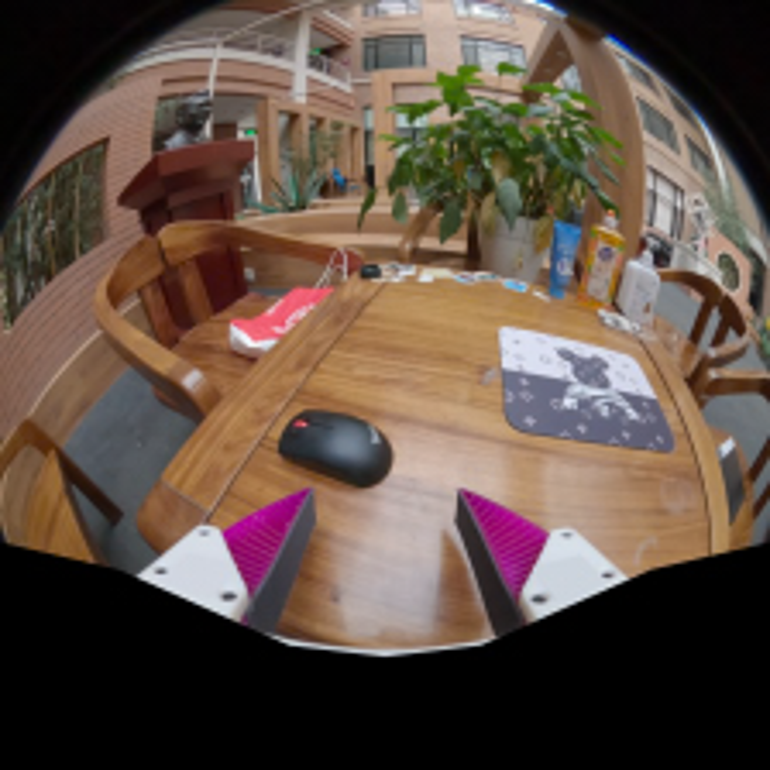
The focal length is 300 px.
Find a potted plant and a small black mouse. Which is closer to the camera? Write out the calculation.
Potted plant: pixel (510, 170), depth ≈ 72.1 cm
Small black mouse: pixel (352, 452), depth ≈ 22.9 cm
Compare the depths: 22.9 < 72.1
Closer: small black mouse
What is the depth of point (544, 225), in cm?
76.2
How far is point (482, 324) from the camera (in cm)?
43.0
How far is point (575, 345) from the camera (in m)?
0.39
